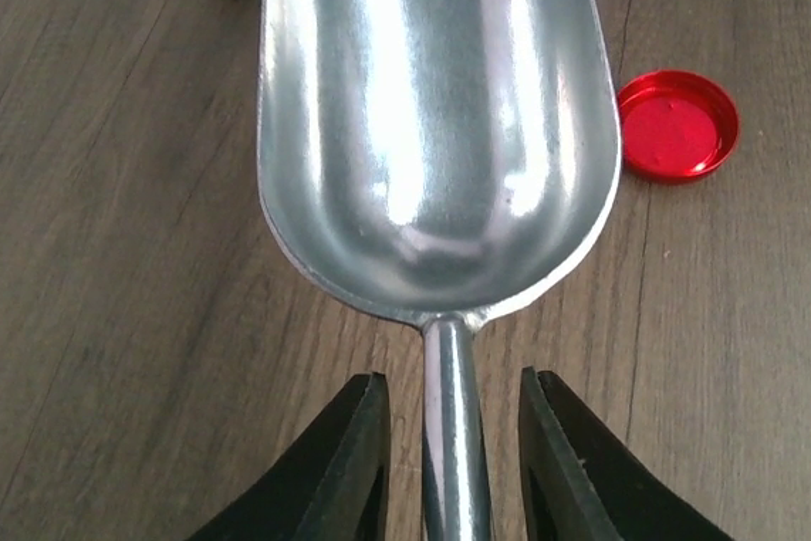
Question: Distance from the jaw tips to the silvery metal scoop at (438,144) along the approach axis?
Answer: Roughly 0.052 m ahead of the tips.

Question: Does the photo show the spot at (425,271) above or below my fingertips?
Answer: In the photo, the spot at (425,271) is above the fingertips.

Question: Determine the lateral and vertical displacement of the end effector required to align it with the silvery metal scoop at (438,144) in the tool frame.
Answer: Just 0.004 m left and 0.030 m up.

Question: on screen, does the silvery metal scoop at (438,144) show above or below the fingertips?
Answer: The silvery metal scoop at (438,144) appears above the fingertips in the picture.

